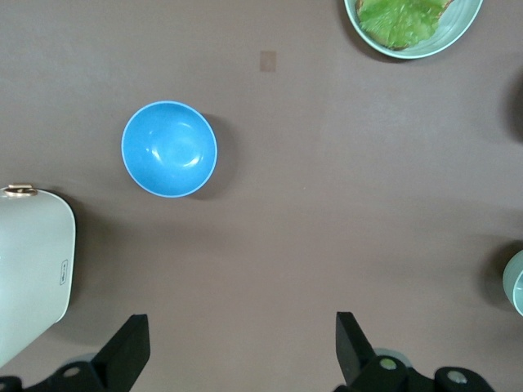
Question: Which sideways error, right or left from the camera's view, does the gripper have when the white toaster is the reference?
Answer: Right.

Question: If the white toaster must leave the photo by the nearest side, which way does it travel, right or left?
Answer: Left.

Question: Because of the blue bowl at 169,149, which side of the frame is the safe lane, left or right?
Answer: Right.

